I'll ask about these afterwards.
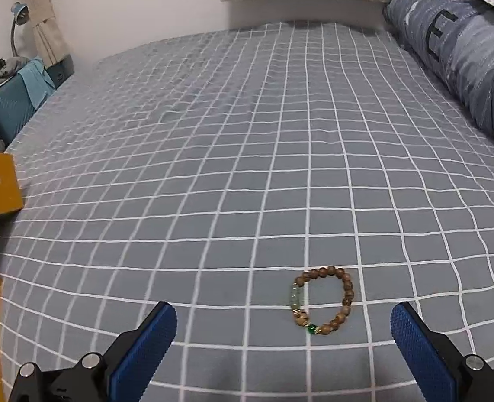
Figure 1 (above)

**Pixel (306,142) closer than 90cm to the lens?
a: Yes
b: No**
a

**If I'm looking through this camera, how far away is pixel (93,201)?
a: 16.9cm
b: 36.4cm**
b

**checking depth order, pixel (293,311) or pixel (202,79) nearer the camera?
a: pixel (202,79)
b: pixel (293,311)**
b

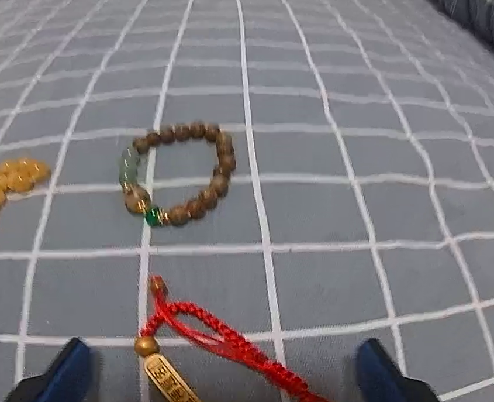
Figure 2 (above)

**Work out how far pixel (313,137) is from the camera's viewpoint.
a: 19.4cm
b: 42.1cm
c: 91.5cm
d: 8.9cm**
a

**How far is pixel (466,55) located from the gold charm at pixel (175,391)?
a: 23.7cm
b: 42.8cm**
b

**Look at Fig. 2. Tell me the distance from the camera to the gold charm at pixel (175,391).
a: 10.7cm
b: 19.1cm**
a

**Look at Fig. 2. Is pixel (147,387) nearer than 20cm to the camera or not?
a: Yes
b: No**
a

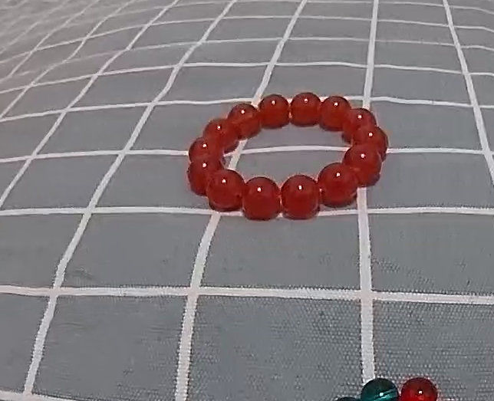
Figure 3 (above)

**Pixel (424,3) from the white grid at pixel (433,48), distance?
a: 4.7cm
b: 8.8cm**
b

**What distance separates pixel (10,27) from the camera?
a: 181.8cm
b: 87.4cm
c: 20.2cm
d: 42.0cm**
d

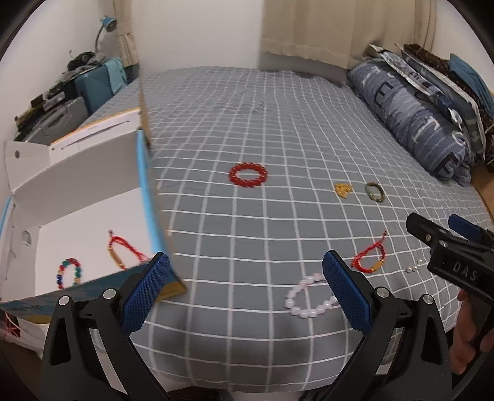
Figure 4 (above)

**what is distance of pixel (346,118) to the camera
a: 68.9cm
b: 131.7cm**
a

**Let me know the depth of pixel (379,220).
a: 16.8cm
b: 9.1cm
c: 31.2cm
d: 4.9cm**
c

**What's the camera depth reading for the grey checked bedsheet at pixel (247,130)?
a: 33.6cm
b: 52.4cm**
b

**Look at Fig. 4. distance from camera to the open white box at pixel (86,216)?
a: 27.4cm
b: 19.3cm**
a

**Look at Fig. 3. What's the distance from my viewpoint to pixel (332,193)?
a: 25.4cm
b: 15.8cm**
b

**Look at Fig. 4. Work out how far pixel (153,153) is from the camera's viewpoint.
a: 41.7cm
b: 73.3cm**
a

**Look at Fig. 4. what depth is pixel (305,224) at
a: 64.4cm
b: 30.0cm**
b

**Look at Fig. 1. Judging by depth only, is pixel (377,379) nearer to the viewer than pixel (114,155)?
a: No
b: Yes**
b

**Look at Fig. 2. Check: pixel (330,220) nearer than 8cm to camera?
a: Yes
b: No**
b

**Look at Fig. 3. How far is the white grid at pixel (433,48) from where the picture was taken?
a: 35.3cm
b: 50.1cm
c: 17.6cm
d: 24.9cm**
d

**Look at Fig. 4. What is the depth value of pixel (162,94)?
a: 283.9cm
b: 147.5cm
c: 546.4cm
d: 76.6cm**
d

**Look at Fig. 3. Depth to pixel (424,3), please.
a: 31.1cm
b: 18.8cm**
a

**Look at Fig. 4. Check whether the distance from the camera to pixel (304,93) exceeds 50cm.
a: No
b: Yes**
b

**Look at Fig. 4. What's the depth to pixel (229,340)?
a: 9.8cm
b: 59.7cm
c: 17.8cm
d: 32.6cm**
c

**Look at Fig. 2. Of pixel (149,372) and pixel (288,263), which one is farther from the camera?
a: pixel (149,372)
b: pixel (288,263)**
b

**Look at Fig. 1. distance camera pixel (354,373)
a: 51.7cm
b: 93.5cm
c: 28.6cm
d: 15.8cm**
d

